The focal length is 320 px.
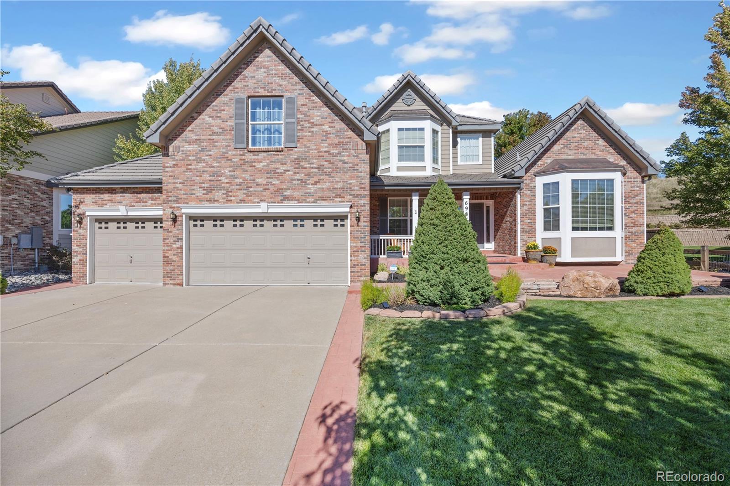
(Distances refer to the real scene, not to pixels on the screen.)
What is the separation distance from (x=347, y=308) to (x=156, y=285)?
7154 millimetres

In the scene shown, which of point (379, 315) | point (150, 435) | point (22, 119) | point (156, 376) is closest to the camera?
point (150, 435)

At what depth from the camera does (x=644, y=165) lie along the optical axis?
45.0 feet

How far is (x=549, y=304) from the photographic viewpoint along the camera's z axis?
732 cm

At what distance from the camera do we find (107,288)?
33.2 feet

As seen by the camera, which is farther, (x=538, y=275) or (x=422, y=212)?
(x=538, y=275)

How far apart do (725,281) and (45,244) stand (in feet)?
79.3

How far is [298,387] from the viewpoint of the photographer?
377 centimetres

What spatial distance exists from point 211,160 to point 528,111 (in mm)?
26025

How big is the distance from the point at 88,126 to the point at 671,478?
22.5m

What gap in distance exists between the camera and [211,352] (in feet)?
15.8

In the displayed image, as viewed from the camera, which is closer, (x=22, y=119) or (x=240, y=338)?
(x=240, y=338)

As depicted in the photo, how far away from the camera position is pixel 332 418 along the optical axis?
3.13m

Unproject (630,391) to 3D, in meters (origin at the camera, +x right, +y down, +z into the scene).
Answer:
(2.87, 1.60, 3.48)

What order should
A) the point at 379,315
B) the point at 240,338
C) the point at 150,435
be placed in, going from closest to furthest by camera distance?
the point at 150,435
the point at 240,338
the point at 379,315

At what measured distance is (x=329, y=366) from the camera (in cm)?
431

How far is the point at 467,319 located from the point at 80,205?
42.0 feet

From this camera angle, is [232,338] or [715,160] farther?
[715,160]

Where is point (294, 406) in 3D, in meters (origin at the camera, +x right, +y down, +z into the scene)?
(-0.73, 1.71, 3.36)

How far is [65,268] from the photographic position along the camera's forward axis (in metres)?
13.4

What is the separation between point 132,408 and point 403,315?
4409 mm

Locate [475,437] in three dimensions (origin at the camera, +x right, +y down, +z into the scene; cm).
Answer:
(95, 168, 278)

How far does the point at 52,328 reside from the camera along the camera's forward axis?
19.6 ft
